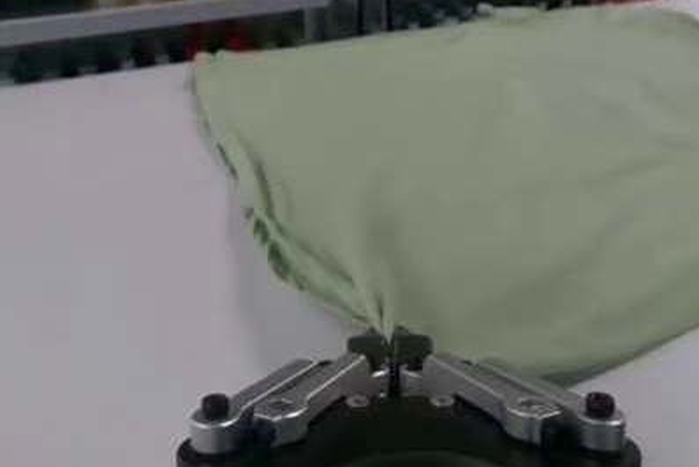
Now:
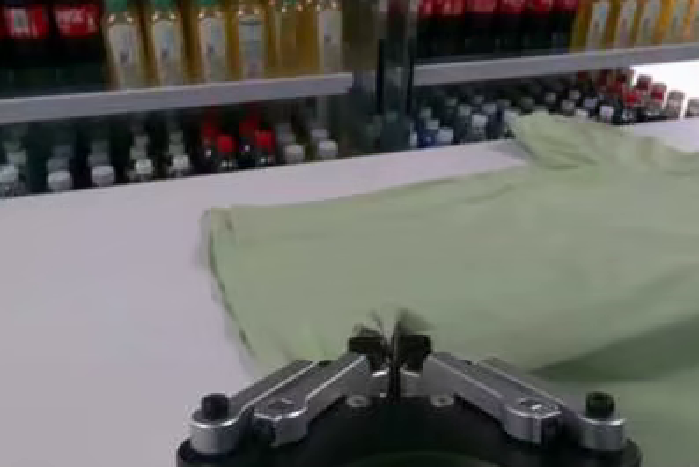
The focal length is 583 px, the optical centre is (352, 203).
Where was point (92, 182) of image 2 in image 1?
hidden
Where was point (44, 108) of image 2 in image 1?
[26, 30]
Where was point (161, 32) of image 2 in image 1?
out of view
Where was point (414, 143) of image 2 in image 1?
hidden
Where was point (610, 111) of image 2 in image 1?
hidden
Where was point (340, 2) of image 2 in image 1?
out of view
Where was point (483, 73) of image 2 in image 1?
out of view
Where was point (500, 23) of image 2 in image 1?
out of view
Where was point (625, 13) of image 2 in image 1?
out of view
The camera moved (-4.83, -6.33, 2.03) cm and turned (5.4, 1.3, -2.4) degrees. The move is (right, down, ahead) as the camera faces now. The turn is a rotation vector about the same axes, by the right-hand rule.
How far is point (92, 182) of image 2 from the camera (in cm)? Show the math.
Match in image 1: hidden, so can't triangulate
Estimated depth ≈ 107.9 cm
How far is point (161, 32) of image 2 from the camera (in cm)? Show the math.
Match in image 1: out of view, so can't triangulate
Estimated depth ≈ 98.9 cm
